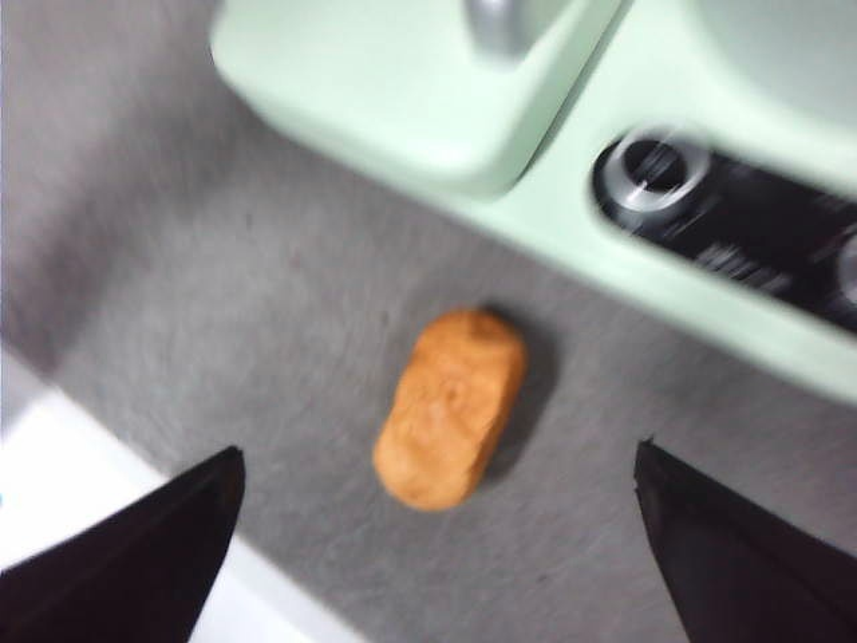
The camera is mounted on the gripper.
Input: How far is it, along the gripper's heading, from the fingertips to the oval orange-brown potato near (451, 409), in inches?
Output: 4.8 in from the fingertips.
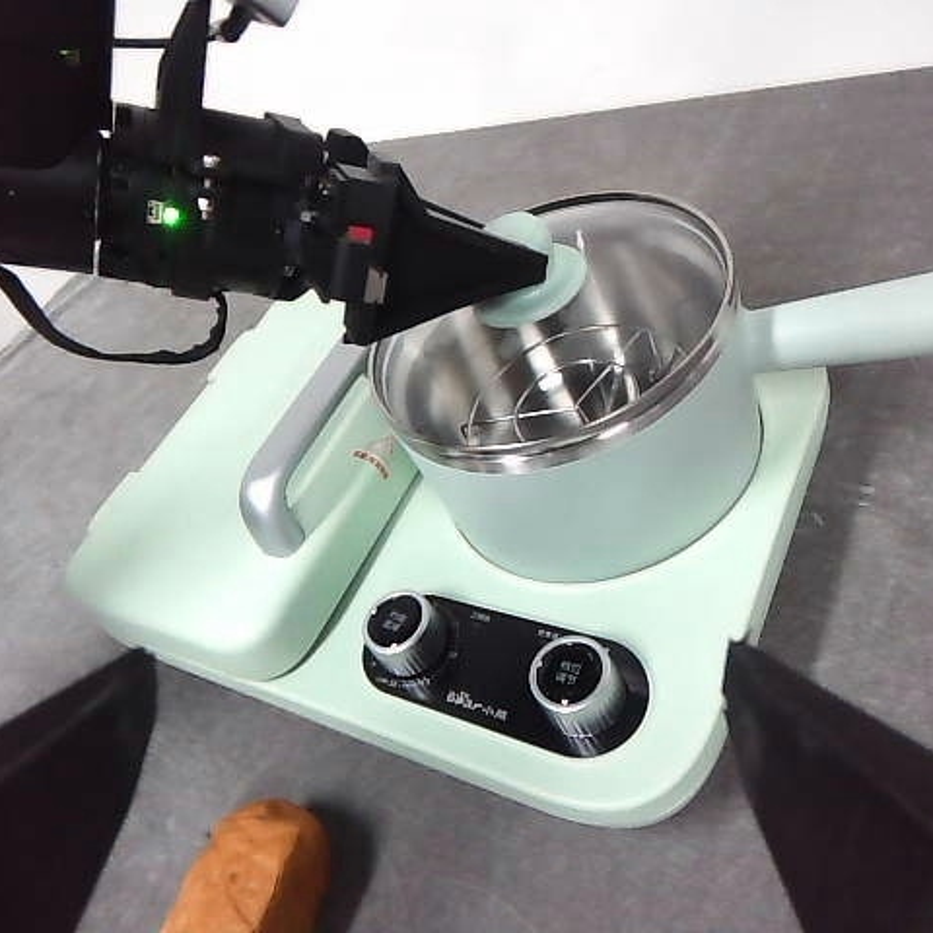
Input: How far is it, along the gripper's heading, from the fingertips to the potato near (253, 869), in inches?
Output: 6.9 in from the fingertips.
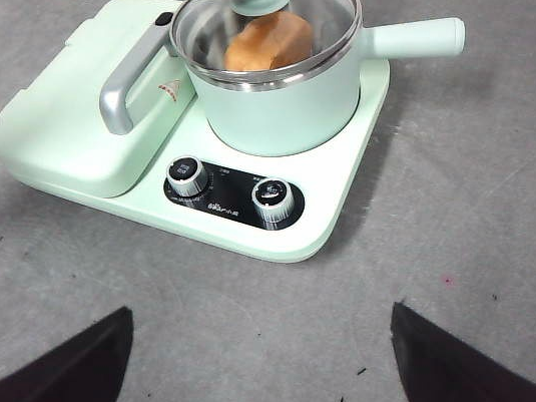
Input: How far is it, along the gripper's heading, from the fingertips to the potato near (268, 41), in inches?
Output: 11.6 in from the fingertips.
